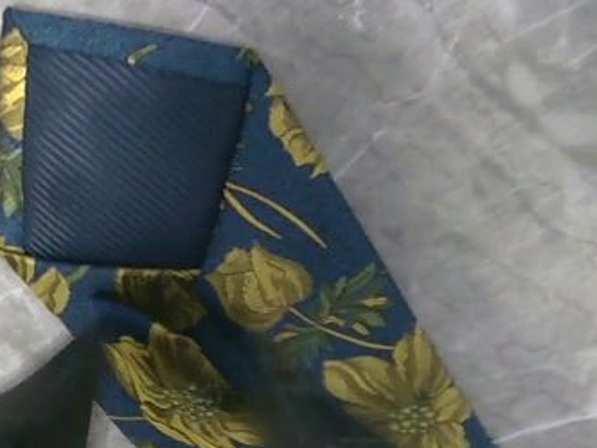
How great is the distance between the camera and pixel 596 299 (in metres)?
0.165

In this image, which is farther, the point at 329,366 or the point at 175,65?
the point at 329,366

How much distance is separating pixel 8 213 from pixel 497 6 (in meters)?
0.106

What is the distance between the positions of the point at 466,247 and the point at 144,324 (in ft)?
0.236

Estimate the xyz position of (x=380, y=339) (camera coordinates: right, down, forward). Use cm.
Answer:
(1.8, 2.6, 15.8)

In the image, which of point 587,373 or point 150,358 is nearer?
point 150,358

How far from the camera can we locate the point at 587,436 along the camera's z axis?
17.6cm

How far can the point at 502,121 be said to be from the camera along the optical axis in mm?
151

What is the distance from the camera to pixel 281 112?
0.144m

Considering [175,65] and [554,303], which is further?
[554,303]

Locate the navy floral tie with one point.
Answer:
[225,277]

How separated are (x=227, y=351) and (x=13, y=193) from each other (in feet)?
0.185

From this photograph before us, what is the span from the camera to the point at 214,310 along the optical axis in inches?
5.96

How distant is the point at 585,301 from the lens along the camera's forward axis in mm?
165

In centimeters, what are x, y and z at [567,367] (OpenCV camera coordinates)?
(6.2, 3.4, 17.0)

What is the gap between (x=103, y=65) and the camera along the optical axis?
134mm

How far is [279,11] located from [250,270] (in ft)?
0.173

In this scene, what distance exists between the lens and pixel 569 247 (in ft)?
0.528
